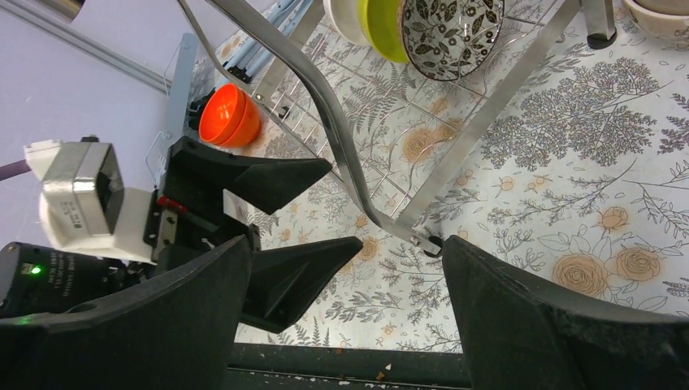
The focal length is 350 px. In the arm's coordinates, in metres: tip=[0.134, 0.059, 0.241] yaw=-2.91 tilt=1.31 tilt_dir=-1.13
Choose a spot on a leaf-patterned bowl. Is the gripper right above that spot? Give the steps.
Leaf-patterned bowl: pixel (448, 28)
Spot straight below the gripper: (505, 291)
Gap right in the image ≈ 0.000 m
Gap up in the image ≈ 0.275 m
Image right, in the arm's axes = (cos(yaw), sin(yaw)) = (cos(-2.91), sin(-2.91)) = (-0.973, -0.230)
Image up, in the arm's axes = (-sin(yaw), cos(yaw)) = (0.230, -0.973)
Move = gap right × image right + gap up × image up = 0.000 × (-0.973, -0.230) + 0.275 × (0.230, -0.973) = (0.063, -0.268) m
Goal = tip + move = (0.134, 0.059) + (0.063, -0.268) = (0.197, -0.209) m
Distance to move = √(0.063² + (-0.268)²) = 0.275 m
Lined up (within 0.02 m)? 0.275 ≥ 0.02, so no
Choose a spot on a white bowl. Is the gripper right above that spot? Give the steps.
White bowl: pixel (666, 26)
Spot straight below the gripper: (505, 291)
Gap right in the image ≈ 0.157 m
Gap up in the image ≈ 0.180 m
Image right, in the arm's axes = (cos(yaw), sin(yaw)) = (cos(-2.91), sin(-2.91)) = (-0.973, -0.230)
Image up, in the arm's axes = (-sin(yaw), cos(yaw)) = (0.230, -0.973)
Move = gap right × image right + gap up × image up = 0.157 × (-0.973, -0.230) + 0.180 × (0.230, -0.973) = (-0.111, -0.211) m
Goal = tip + move = (0.134, 0.059) + (-0.111, -0.211) = (0.023, -0.152) m
Distance to move = √((-0.111)² + (-0.211)²) = 0.238 m
Lined up (within 0.02 m)? 0.238 ≥ 0.02, so no
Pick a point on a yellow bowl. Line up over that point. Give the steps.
Yellow bowl: pixel (386, 36)
Spot straight below the gripper: (505, 291)
Gap right in the image ≈ -0.058 m
Gap up in the image ≈ 0.271 m
Image right, in the arm's axes = (cos(yaw), sin(yaw)) = (cos(-2.91), sin(-2.91)) = (-0.973, -0.230)
Image up, in the arm's axes = (-sin(yaw), cos(yaw)) = (0.230, -0.973)
Move = gap right × image right + gap up × image up = -0.058 × (-0.973, -0.230) + 0.271 × (0.230, -0.973) = (0.119, -0.250) m
Goal = tip + move = (0.134, 0.059) + (0.119, -0.250) = (0.253, -0.191) m
Distance to move = √(0.119² + (-0.250)²) = 0.277 m
Already lined up (within 0.02 m)? 0.277 ≥ 0.02, so no
